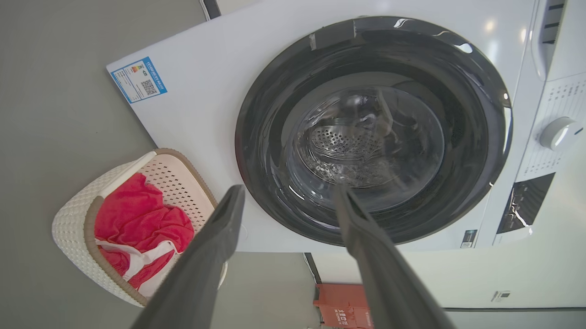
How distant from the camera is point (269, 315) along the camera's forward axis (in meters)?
0.975

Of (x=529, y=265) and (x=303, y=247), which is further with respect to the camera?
(x=529, y=265)

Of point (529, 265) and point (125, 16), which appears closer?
point (125, 16)

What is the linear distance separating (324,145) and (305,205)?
15.9 cm

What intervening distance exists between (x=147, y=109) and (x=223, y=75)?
8.33 inches

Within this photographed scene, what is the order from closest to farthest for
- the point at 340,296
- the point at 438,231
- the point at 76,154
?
the point at 76,154 → the point at 438,231 → the point at 340,296

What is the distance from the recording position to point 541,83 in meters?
0.317

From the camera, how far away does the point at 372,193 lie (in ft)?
1.741

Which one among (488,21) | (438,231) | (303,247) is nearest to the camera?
(488,21)

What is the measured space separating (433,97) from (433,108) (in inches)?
0.82

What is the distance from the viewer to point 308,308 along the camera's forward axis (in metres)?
1.394

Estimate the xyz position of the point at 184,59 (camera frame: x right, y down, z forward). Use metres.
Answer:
(-0.193, -0.176, 0.405)

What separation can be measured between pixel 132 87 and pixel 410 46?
0.515m

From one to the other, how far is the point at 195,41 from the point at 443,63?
389 millimetres

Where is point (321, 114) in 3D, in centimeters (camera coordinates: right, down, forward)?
(5.8, -8.2, 43.5)

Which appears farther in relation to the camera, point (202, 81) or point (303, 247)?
point (303, 247)

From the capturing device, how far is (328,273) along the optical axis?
1469mm

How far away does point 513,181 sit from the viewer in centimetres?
41.5

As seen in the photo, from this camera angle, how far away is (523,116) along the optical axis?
1.141 ft

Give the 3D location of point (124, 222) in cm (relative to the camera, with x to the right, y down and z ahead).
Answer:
(-32.6, 13.0, 43.4)

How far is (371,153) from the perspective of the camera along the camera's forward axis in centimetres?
47.7

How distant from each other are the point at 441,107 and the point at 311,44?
22.9cm

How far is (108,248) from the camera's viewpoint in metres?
0.388
